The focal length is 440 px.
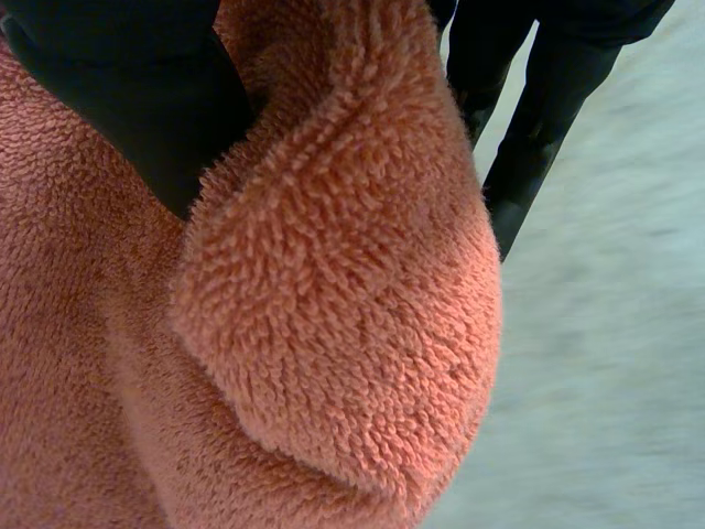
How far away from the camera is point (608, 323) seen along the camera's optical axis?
19.86 inches

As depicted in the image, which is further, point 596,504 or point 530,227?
point 530,227

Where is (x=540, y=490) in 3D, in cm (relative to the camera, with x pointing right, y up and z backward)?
(20.9, -25.1, -46.9)

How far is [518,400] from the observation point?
0.502 meters

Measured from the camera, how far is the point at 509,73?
64.1 cm

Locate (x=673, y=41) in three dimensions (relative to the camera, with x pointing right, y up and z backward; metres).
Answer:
(0.447, 0.302, -0.592)

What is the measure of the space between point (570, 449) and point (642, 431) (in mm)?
78

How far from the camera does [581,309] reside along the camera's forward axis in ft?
1.695

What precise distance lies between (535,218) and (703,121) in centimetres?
24.4

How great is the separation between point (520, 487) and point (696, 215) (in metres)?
0.385

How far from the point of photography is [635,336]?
1.620 ft

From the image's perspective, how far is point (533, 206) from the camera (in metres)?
0.569

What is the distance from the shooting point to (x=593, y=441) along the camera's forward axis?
1.549 ft

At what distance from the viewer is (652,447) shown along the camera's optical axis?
0.458m

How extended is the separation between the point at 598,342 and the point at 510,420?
5.40 inches

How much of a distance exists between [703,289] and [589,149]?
216 mm

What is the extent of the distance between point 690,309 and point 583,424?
7.13 inches

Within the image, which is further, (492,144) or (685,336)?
(492,144)

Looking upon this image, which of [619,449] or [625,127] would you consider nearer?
[619,449]

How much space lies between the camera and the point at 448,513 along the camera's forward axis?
48.3 cm

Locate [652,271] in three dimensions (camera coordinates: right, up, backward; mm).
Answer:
(361, -13, -510)
